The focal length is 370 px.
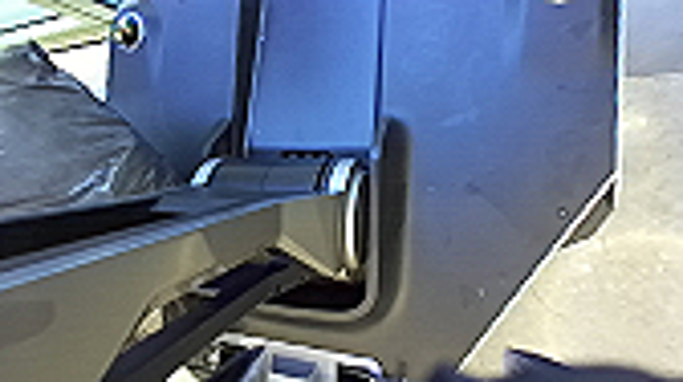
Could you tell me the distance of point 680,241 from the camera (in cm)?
54.7

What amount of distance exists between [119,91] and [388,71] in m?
0.41

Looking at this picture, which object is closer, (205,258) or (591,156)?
(205,258)

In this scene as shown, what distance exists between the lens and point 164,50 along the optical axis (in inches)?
20.96

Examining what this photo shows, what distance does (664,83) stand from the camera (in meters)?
0.57

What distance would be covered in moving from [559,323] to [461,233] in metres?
0.38

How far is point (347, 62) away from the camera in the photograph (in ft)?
1.50

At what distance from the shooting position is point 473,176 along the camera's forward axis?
1.279ft

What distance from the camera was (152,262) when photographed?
161 millimetres

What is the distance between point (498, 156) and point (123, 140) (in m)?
0.38

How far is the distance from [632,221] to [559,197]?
1.088 feet

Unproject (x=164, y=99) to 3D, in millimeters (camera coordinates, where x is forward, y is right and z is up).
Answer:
(533, -254, 133)

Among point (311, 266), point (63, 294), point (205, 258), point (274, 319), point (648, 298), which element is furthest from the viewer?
point (648, 298)

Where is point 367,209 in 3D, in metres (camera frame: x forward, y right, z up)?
(0.382, 0.029, -0.019)

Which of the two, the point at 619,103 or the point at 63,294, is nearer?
the point at 63,294

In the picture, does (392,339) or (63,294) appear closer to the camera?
(63,294)

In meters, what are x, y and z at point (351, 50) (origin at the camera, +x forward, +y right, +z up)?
(0.454, 0.014, 0.174)

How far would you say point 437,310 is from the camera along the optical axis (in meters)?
0.39

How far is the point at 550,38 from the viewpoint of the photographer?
14.70 inches

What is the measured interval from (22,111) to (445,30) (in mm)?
413

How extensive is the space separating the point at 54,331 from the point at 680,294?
0.75m

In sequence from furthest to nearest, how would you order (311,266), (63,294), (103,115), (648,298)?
(648,298) > (103,115) > (311,266) > (63,294)

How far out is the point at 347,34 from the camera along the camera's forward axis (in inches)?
18.04
